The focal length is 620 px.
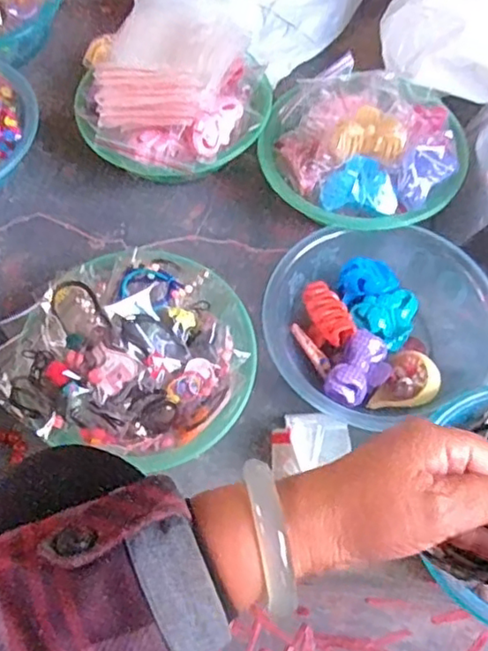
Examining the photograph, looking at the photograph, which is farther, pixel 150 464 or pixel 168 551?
pixel 150 464

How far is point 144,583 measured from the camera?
0.269 m

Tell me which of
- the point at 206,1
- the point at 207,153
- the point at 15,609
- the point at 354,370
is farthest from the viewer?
the point at 206,1

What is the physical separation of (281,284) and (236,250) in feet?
0.371

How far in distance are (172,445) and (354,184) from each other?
1.155 ft

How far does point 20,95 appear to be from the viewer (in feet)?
2.586

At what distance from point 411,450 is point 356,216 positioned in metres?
0.464

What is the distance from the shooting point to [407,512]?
10.78 inches

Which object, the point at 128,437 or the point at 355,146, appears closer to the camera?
the point at 128,437

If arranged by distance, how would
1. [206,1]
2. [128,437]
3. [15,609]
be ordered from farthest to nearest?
[206,1] > [128,437] > [15,609]

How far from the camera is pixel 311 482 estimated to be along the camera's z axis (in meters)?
0.296

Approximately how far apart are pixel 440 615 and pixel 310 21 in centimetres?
82.7

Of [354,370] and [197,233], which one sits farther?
[197,233]

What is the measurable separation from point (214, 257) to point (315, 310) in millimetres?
158

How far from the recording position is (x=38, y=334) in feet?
2.021

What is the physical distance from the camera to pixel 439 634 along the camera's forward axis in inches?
29.03

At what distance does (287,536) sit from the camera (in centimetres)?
28.2

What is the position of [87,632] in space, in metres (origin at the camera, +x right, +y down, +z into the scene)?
(-0.069, 0.136, 0.264)

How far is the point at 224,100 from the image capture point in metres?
0.735

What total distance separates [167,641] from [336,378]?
409 mm

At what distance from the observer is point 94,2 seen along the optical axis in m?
0.963

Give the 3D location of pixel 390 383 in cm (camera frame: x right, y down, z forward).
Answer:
(15.3, 6.1, 65.4)

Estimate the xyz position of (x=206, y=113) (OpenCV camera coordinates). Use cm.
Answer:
(-4.3, -23.8, 70.6)
